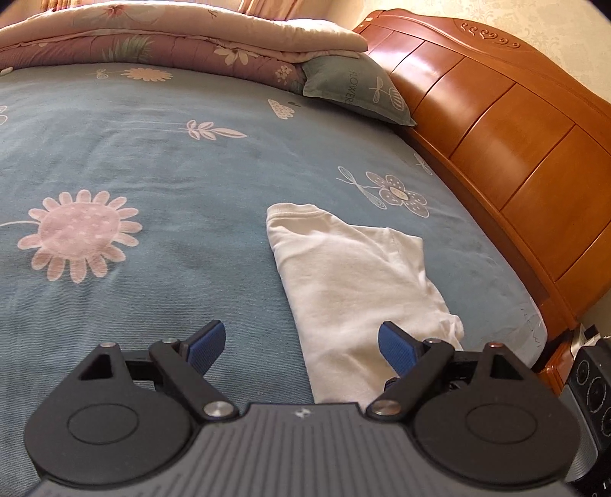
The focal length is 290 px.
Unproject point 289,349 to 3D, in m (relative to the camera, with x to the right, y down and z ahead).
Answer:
(-0.012, 0.082, 0.247)

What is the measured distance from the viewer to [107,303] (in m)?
0.20

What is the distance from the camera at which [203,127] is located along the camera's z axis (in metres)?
0.46

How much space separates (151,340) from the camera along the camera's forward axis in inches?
7.90

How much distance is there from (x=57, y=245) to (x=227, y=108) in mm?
487

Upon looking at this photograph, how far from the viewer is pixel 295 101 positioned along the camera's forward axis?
2.542 ft

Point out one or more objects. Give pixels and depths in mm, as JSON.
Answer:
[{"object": "white shirt", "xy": [355, 275], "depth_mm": 298}, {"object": "bedspread", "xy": [160, 161], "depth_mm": 356}]

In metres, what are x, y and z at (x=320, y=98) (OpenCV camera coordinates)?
(0.060, -0.547, 0.864)

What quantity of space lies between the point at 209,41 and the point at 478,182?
0.95 m

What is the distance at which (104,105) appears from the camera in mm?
399

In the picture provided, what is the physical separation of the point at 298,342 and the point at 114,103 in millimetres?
564

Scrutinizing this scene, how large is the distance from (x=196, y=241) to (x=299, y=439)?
26.7cm

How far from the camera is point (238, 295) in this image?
26.5cm

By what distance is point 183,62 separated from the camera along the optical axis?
0.67 metres

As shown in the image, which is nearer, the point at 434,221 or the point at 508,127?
the point at 434,221

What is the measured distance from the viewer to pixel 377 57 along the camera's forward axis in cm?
111.2

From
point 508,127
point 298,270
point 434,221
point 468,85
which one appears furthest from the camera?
point 468,85

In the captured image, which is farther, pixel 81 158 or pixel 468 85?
pixel 468 85
